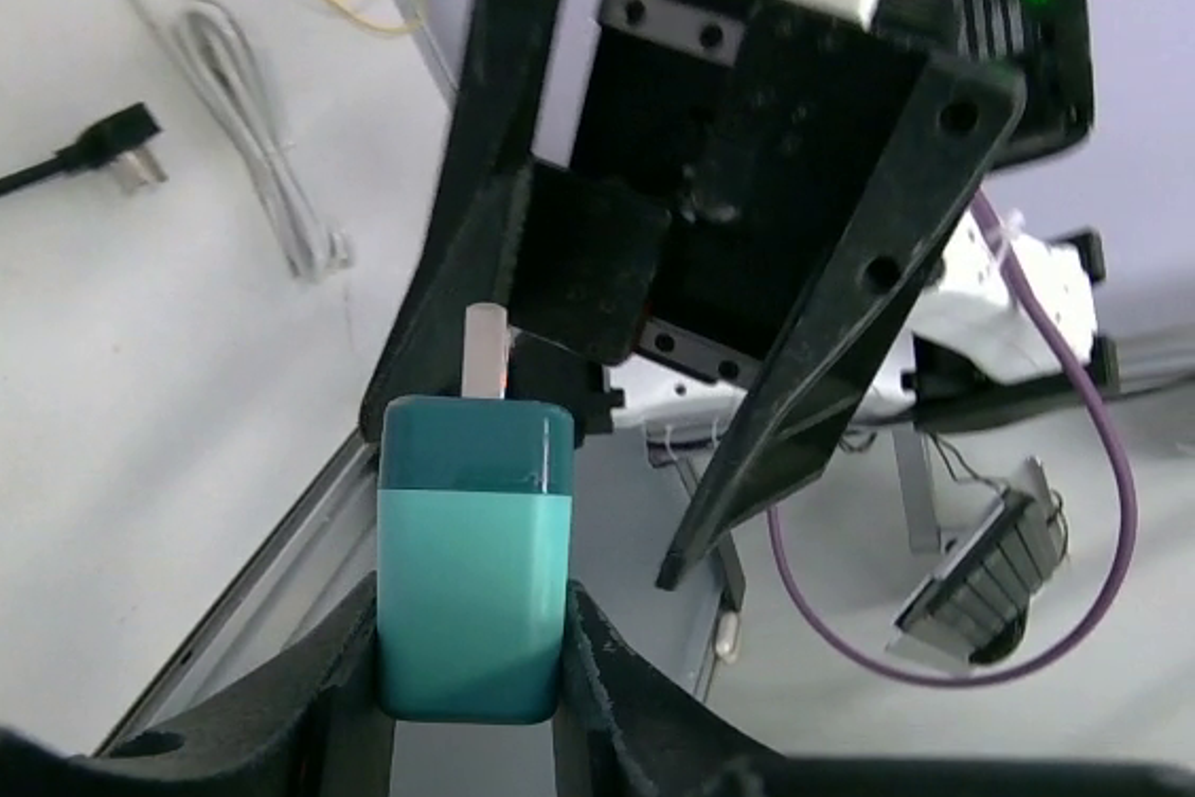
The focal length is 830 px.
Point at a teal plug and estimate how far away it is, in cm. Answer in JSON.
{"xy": [477, 469], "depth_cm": 11.4}
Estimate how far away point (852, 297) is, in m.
0.17
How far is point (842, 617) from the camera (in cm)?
101.6
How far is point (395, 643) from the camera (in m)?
0.12
